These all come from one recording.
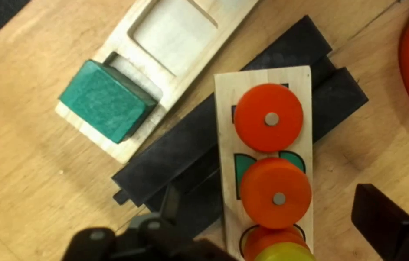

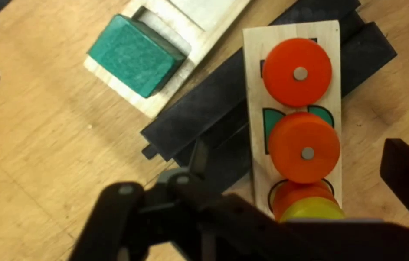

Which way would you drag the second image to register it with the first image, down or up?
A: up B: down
B
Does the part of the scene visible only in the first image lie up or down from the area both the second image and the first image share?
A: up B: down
A
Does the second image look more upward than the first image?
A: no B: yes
A
